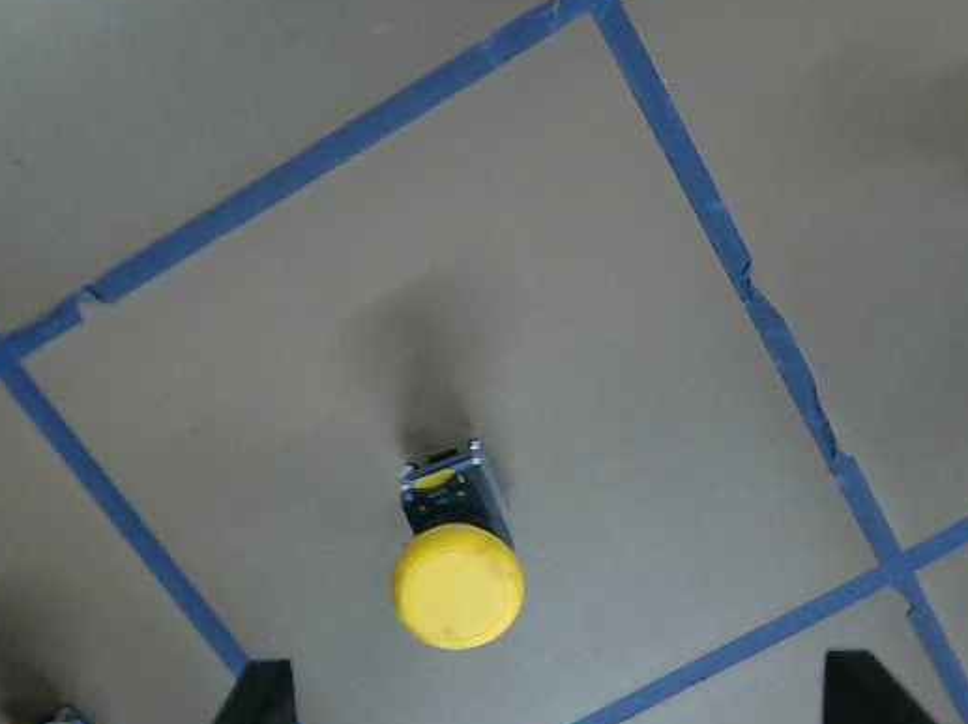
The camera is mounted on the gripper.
how much left or right till im lined up with the yellow button at [457, 577]
A rough figure will do. Answer: Left by 2 cm
So how far away from us is the yellow button at [457, 577] in this picture? A rough figure will do. Answer: 25 cm
